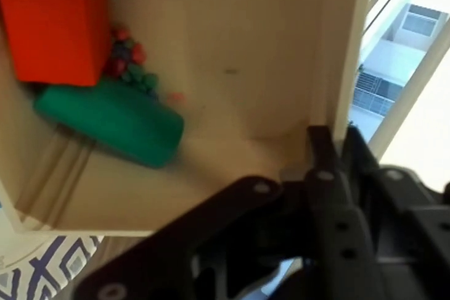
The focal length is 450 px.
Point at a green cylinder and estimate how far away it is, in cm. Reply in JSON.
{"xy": [110, 111], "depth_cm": 20.9}
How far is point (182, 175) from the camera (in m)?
0.227
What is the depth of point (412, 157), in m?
1.011
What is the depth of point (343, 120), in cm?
15.5
